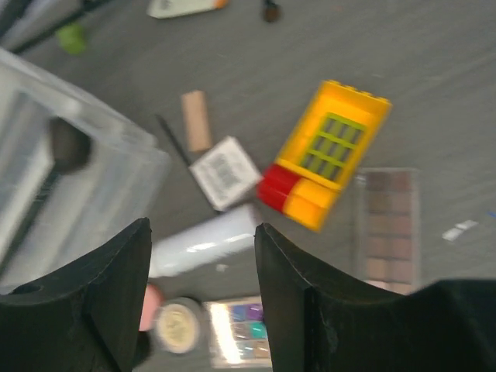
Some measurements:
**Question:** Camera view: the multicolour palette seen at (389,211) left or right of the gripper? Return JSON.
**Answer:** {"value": "right"}

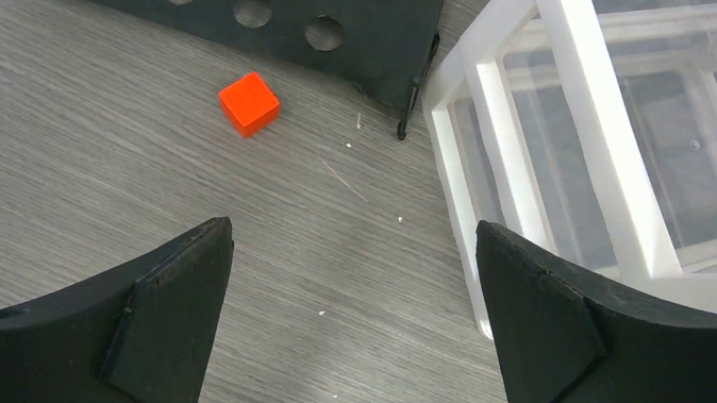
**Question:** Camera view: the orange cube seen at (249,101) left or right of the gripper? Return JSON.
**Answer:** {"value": "left"}

